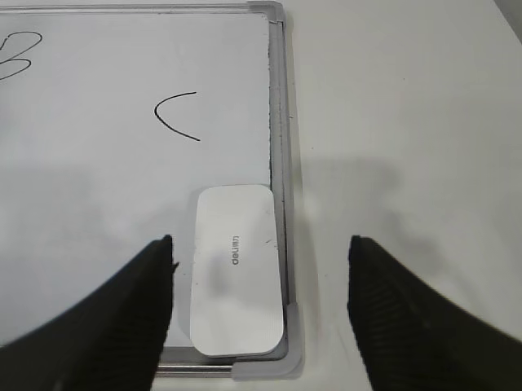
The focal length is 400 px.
From the image, the width of the white eraser is estimated at 0.060 m.
In this image, the depth of the white eraser is roughly 0.279 m.
